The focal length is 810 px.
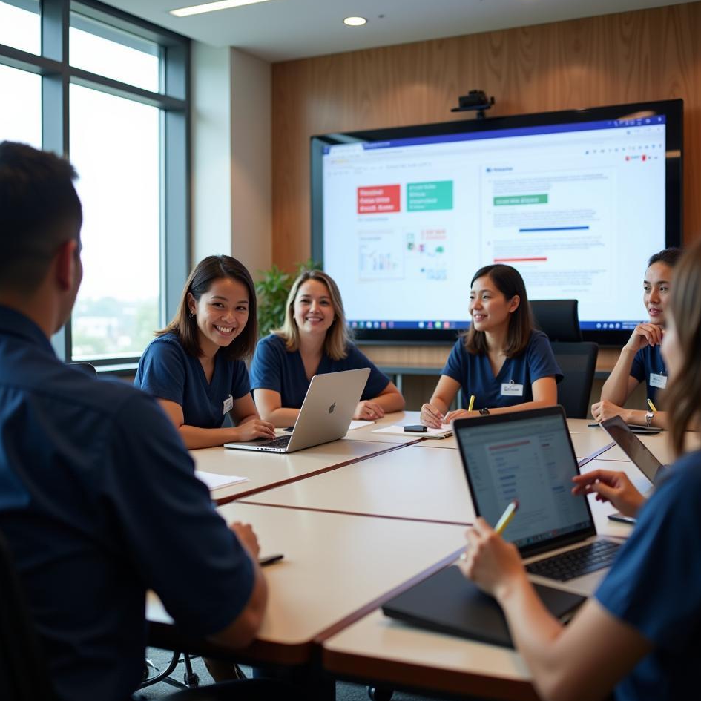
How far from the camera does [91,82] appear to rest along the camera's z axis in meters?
4.92

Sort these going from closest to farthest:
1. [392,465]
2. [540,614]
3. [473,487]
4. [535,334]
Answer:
[540,614] → [473,487] → [392,465] → [535,334]

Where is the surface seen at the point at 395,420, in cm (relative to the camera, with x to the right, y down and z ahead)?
(19, 30, 346)

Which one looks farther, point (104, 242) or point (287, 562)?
point (104, 242)

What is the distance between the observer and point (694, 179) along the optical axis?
4797mm

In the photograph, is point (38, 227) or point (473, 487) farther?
point (473, 487)

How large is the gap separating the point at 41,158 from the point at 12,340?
0.24 metres

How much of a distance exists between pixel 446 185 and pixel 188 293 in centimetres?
282

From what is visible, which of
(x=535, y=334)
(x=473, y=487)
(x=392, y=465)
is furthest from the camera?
(x=535, y=334)

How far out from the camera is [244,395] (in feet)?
10.4

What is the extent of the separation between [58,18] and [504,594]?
459 cm

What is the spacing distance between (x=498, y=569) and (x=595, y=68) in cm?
458

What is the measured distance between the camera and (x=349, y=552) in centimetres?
153

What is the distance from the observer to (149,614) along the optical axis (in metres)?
1.26

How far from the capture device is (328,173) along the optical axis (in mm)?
5725

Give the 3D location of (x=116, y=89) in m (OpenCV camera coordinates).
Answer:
(-1.47, -1.64, 5.13)

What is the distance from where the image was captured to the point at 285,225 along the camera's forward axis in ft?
19.9

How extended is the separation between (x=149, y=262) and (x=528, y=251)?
2557mm

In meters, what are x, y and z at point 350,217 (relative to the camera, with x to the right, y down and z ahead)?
(0.00, -0.92, 5.66)

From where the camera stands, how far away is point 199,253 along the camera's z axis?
18.9 feet

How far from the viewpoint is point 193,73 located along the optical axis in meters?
5.73

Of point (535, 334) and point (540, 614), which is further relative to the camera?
point (535, 334)

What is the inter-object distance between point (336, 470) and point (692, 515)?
1.54 metres
